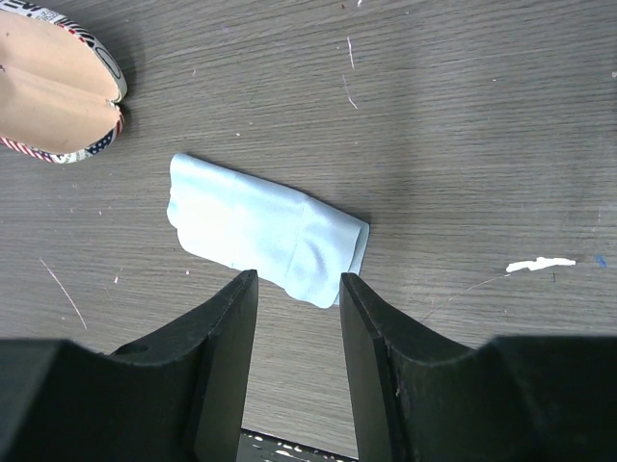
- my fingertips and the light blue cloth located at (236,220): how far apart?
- The light blue cloth is 11.9 cm away.
